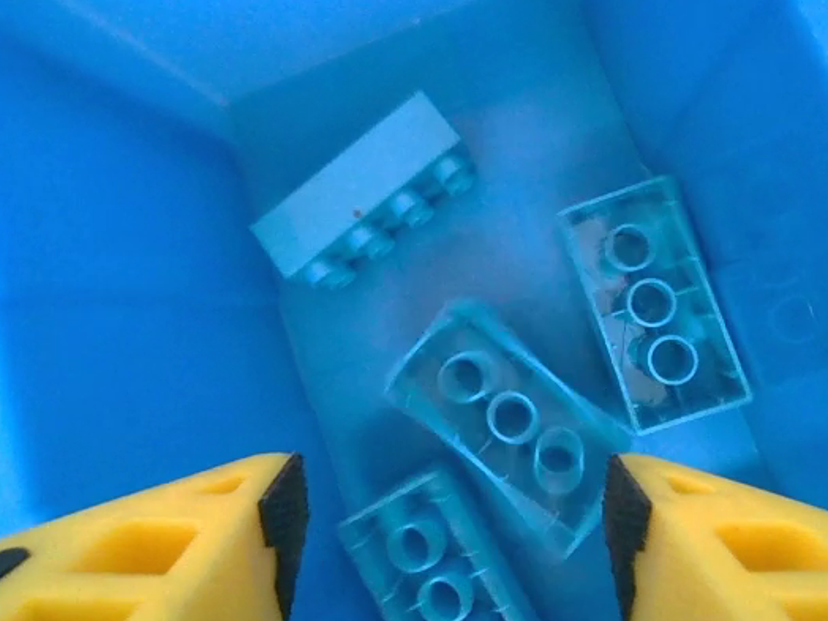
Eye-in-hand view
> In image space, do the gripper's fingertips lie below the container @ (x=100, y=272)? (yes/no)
yes
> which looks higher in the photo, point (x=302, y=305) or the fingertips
point (x=302, y=305)
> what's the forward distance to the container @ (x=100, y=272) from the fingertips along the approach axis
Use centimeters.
4.4 centimeters
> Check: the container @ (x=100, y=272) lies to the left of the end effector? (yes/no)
yes
